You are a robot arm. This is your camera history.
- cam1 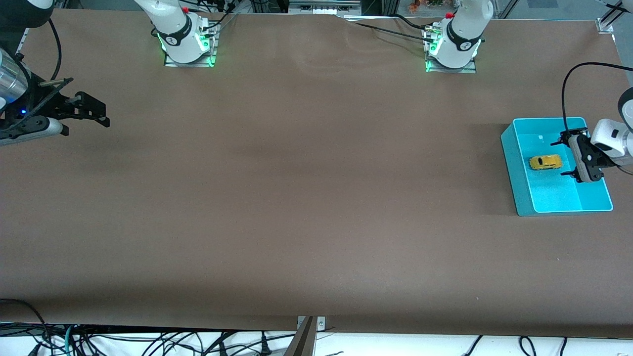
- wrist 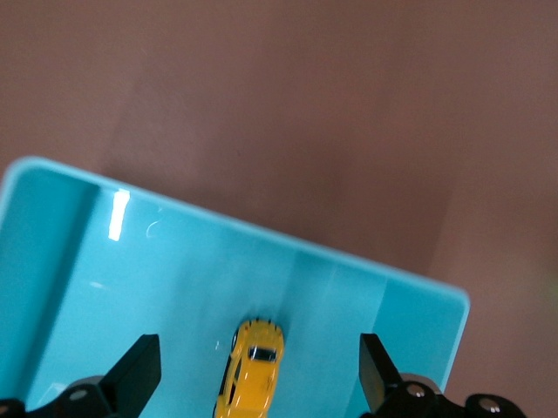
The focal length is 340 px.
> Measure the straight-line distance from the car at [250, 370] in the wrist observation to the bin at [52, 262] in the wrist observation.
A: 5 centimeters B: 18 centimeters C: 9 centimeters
B
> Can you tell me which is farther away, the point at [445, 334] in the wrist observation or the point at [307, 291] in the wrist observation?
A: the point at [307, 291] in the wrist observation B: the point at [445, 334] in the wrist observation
A
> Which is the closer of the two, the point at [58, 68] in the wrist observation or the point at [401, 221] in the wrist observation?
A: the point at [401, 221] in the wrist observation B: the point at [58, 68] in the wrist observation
B
